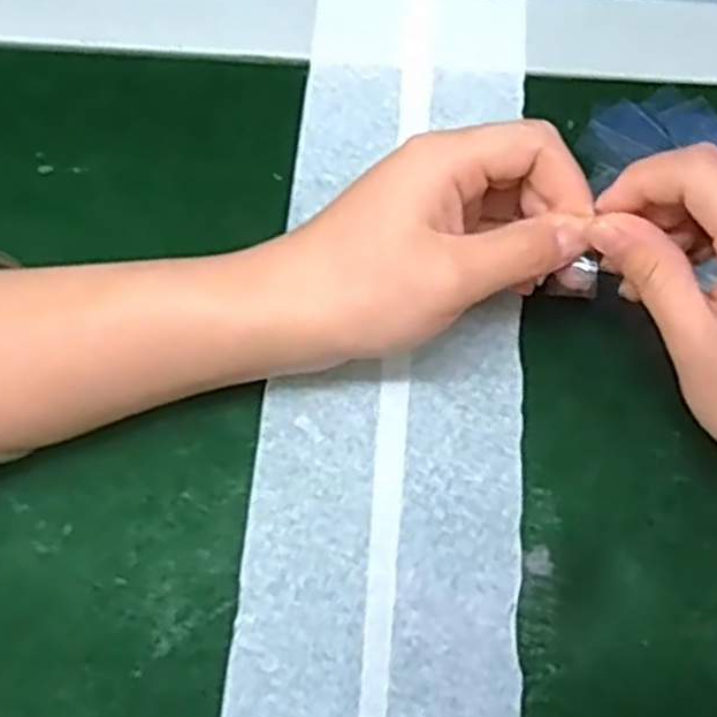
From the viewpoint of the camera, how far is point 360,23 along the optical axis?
368 mm

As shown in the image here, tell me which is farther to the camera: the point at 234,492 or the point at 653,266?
the point at 234,492

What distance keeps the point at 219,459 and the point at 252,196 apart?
0.10 meters

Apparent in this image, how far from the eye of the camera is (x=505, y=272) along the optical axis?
272mm

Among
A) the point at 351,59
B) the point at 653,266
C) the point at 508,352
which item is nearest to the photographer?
the point at 653,266

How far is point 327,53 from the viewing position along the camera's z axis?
36.5cm

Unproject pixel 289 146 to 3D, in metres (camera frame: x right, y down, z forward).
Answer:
(-0.027, -0.084, 0.354)

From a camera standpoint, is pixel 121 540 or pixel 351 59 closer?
pixel 121 540

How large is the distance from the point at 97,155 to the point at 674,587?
264 mm

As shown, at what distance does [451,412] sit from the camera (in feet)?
1.06

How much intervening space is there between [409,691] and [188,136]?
0.710 feet

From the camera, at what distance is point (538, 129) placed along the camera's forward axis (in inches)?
10.77

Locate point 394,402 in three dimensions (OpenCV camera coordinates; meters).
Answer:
(0.013, 0.015, 0.325)

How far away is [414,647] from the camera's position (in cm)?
30.1

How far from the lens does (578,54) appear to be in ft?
1.18

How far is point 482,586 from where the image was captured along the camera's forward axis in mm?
306

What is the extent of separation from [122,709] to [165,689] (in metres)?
0.01

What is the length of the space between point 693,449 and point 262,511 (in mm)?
150

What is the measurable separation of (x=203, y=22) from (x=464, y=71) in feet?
0.36

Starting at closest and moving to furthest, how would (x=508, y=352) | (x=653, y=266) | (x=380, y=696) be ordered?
(x=653, y=266) → (x=380, y=696) → (x=508, y=352)

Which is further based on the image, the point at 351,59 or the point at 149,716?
the point at 351,59

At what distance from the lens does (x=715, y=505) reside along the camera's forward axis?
30.6 centimetres

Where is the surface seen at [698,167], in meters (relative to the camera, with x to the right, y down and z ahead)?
(0.097, -0.054, 0.246)
